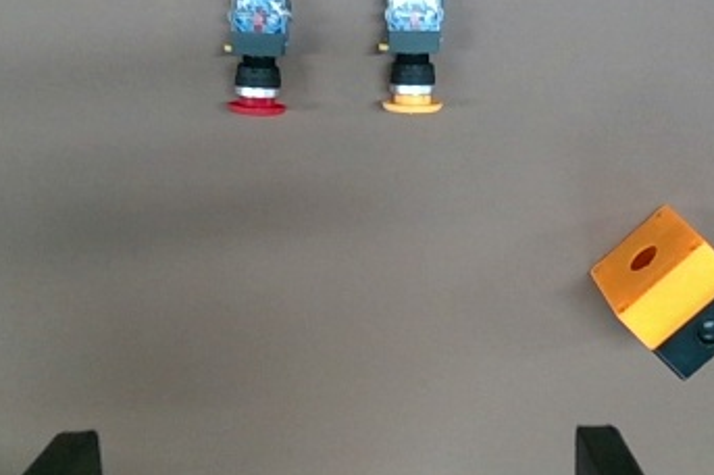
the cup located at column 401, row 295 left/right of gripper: Not found.
orange box (x, y): column 677, row 290
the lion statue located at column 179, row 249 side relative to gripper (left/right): Not in frame.
